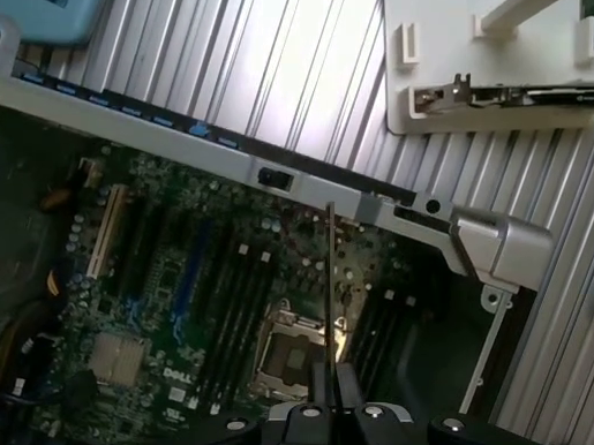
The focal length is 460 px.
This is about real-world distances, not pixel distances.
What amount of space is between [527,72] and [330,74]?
183mm

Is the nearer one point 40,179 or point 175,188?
point 40,179

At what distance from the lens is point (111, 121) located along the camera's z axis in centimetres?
25.2

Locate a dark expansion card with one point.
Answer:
(532,96)

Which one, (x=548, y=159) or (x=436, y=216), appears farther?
(x=548, y=159)

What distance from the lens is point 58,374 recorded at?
0.42m

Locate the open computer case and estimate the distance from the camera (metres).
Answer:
(311, 186), 0.260 metres

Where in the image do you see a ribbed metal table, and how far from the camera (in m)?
(277, 39), 0.414 m

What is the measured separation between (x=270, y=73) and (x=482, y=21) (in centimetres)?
19.8

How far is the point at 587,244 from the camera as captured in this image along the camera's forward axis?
444 millimetres

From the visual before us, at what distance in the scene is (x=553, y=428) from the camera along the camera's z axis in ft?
1.53

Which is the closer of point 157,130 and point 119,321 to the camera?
point 157,130

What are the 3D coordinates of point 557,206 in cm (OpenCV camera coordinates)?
(25.5, -1.5, 44.0)

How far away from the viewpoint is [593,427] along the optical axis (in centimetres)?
46.5

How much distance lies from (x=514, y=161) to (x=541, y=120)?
4.4 cm

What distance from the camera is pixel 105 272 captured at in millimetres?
413

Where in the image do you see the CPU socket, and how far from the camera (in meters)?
(294, 351), 0.426 meters

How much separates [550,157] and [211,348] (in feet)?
1.22

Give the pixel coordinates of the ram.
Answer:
(331,294)

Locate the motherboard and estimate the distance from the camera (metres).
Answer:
(162, 272), 0.417 metres

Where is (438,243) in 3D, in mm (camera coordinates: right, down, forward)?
(88, 13, 281)

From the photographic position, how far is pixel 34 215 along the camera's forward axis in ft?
1.16

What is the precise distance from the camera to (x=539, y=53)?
16.20 inches
